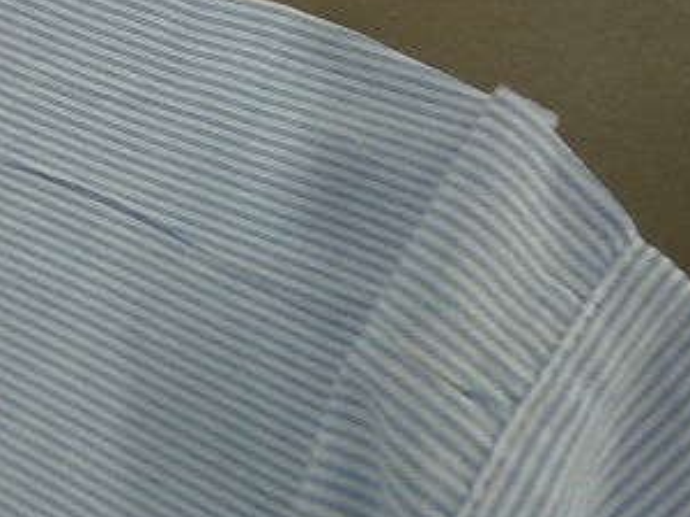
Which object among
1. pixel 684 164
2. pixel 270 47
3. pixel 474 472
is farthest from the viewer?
pixel 270 47

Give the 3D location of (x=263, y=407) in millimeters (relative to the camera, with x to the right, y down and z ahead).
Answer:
(-15, 28, 201)

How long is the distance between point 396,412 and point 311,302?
0.115 feet

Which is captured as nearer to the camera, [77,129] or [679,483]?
[679,483]

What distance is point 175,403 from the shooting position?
0.206m

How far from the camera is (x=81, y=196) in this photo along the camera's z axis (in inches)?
8.58

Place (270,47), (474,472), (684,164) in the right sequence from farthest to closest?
1. (270,47)
2. (684,164)
3. (474,472)

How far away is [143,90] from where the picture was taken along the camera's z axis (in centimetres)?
22.0

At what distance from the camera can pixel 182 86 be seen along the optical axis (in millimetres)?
218

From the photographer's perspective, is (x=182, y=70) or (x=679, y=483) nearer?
(x=679, y=483)

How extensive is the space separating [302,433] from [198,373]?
2.4cm

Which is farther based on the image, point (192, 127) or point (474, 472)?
point (192, 127)

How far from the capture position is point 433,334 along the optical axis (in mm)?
179

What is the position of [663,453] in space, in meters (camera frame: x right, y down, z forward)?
(0.050, 0.031, 0.171)

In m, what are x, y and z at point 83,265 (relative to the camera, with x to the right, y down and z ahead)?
(-0.052, 0.001, 0.215)

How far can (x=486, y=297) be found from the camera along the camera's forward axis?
178 millimetres

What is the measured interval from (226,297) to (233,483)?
35 millimetres

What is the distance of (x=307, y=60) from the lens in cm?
21.2

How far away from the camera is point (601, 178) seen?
19.6 cm

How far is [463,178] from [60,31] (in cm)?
9.7

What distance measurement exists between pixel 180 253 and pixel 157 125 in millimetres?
28

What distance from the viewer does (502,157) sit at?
0.612ft

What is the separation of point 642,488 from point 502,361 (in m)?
0.029
